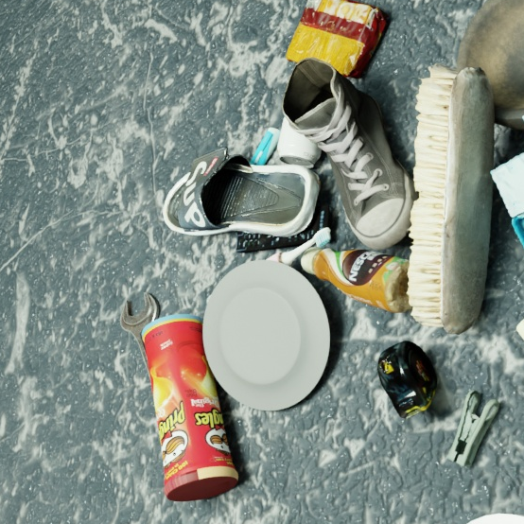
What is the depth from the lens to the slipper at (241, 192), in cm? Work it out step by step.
Opposite edges: (166, 195), (318, 195)
Actual size across the line of sight ≈ 19.4 cm
Size in pixels = 318 - 166 = 152 px
Focal length ≈ 870 px
Depth = focal length × actual size / size in pixels = 870 × 19.4 / 152 = 111.0 cm
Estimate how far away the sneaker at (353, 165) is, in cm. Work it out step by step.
Opposite edges: (300, 61), (404, 237)
Actual size across the line of sight ≈ 23.2 cm
Size in pixels = √((404 - 300)² + (237 - 61)²) = 204 px
Depth = focal length × actual size / size in pixels = 870 × 23.2 / 204 = 98.9 cm
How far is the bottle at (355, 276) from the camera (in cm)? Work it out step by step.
Opposite edges: (301, 256), (407, 288)
Actual size across the line of sight ≈ 12.6 cm
Size in pixels = √((407 - 301)² + (288 - 256)²) = 111 px
Depth = focal length × actual size / size in pixels = 870 × 12.6 / 111 = 98.8 cm
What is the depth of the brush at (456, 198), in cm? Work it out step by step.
Opposite edges: (461, 68), (446, 331)
Actual size across the line of sight ≈ 26.7 cm
Size in pixels = √((461 - 446)² + (331 - 68)²) = 263 px
Depth = focal length × actual size / size in pixels = 870 × 26.7 / 263 = 88.3 cm
